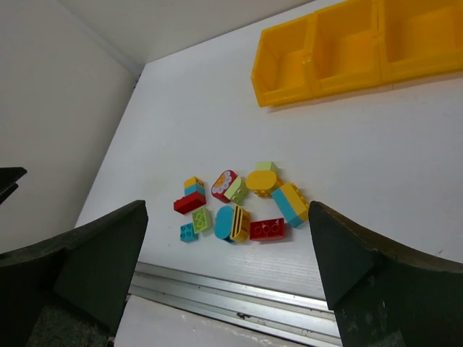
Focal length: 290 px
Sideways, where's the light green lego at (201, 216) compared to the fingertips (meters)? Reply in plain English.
To be in line with the light green lego at (201, 216), the fingertips should slide 0.068 m to the left.

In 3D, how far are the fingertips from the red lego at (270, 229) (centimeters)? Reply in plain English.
The distance from the fingertips to the red lego at (270, 229) is 34.2 cm.

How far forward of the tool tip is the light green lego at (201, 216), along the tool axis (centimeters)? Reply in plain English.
Measured along the approach axis, the fingertips are short of the light green lego at (201, 216) by 21.4 cm.

